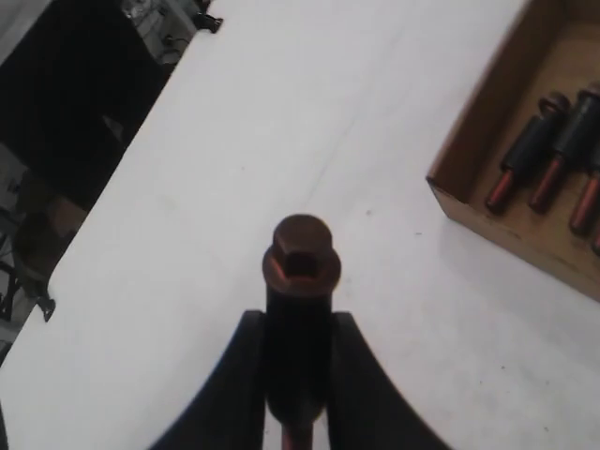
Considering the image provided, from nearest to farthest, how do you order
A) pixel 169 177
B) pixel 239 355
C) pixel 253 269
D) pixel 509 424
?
pixel 239 355 < pixel 509 424 < pixel 253 269 < pixel 169 177

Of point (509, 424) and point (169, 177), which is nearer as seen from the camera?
point (509, 424)

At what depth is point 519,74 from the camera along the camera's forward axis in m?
0.309

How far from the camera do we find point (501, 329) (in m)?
0.263

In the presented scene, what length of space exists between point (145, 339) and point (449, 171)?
0.313 m

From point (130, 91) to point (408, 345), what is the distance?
1020 millimetres

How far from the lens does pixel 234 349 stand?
0.322ft

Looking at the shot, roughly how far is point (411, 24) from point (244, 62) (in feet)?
0.762

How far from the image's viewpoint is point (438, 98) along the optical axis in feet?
1.186

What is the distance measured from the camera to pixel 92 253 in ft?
1.880

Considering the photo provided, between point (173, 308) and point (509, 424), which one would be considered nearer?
point (509, 424)

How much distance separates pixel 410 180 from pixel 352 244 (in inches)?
2.50

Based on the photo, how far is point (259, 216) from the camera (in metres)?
0.420

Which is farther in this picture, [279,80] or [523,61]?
[279,80]

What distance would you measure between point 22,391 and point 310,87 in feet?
1.530

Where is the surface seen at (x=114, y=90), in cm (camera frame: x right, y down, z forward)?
(-44.0, -26.6, 108.0)

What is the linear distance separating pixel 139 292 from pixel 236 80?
0.272 m

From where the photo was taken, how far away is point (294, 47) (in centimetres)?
51.9

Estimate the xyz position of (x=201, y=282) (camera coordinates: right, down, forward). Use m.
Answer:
(-0.094, 0.071, 0.423)

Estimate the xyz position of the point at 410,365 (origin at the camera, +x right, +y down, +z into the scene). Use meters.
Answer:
(0.065, 0.098, 0.285)

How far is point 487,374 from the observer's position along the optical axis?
258mm

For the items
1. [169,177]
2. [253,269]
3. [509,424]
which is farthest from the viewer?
[169,177]

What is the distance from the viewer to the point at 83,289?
54.6 centimetres
